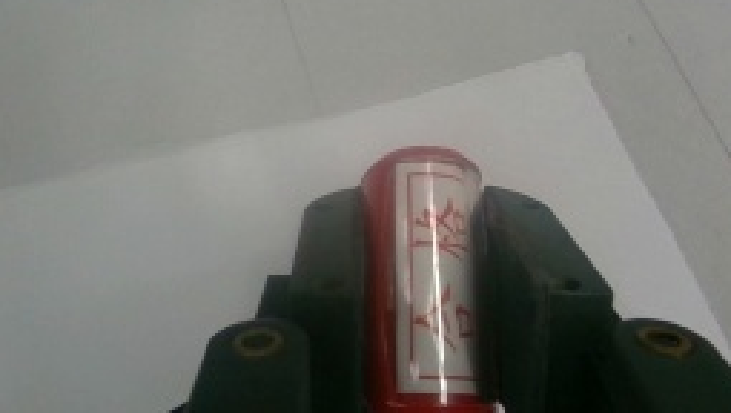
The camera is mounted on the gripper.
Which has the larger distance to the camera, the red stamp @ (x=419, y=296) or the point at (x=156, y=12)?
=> point at (x=156, y=12)
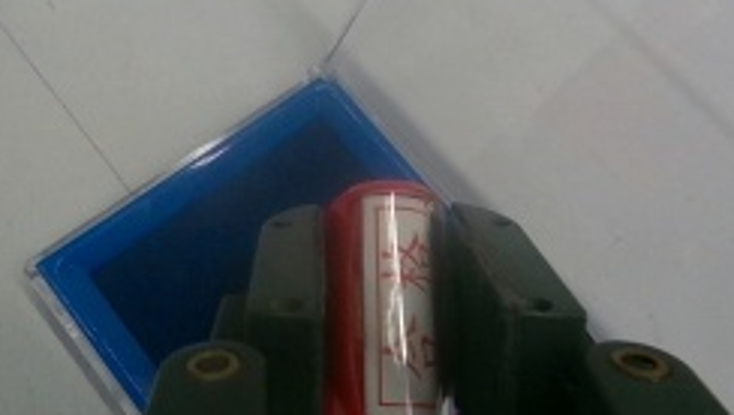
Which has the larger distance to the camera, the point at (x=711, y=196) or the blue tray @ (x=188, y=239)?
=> point at (x=711, y=196)
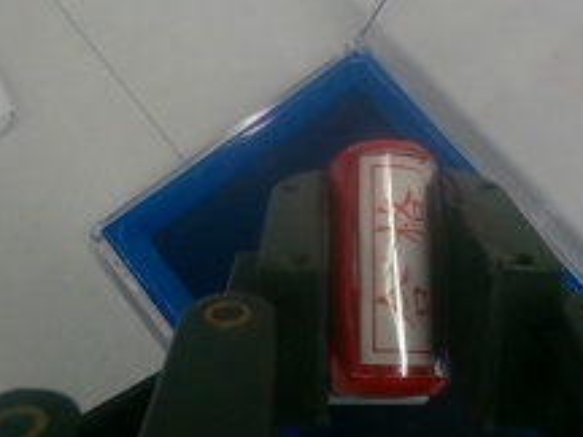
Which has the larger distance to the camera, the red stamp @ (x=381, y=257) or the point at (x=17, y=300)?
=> point at (x=17, y=300)
